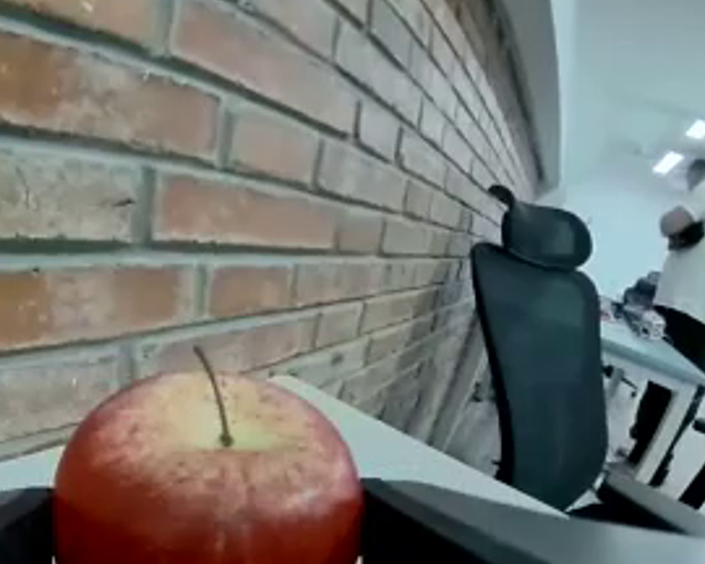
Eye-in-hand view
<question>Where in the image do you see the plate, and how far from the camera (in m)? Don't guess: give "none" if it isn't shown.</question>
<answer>none</answer>
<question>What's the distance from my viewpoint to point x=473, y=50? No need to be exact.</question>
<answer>About 0.76 m</answer>
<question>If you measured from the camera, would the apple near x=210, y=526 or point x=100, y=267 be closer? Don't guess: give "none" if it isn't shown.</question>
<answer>The apple near x=210, y=526</answer>
